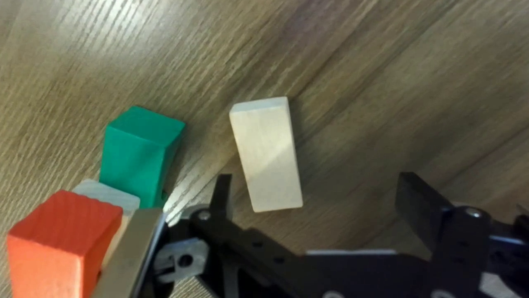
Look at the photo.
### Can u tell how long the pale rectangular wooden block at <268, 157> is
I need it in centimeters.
6 cm

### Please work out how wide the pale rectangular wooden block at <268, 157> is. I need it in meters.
0.03 m

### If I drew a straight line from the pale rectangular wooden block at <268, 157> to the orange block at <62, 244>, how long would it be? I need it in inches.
4 in

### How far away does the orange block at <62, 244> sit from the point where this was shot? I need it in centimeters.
11 cm

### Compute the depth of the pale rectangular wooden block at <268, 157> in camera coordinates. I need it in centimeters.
15 cm

